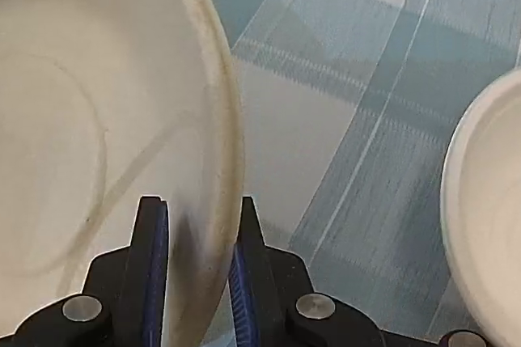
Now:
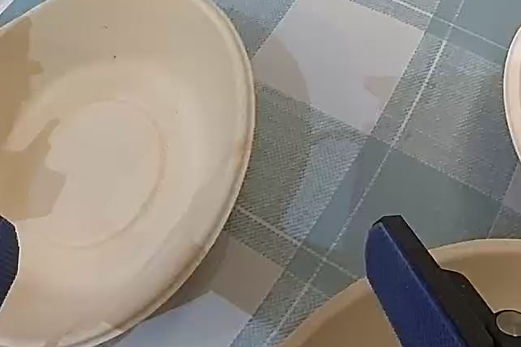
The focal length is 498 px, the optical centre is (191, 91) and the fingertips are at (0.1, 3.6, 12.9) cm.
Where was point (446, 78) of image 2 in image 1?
[381, 162]
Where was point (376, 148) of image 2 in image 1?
[301, 249]
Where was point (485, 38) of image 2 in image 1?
[426, 109]
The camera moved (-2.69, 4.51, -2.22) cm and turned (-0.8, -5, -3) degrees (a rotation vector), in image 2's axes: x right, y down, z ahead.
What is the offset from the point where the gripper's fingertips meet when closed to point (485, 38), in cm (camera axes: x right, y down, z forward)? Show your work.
In image 1: (426, 109)
Lens distortion: too large to triangulate
Depth ≈ 25.6 cm
Right of the camera ≈ 17.4 cm
Down from the camera ≈ -3.1 cm
From the fingertips = (right, down, depth) - fingertips = (17.4, -3.1, 25.6) - (0.1, 3.6, 12.9) = (17.3, -6.7, 12.7) cm
Would closing now pinch that exact spot? no
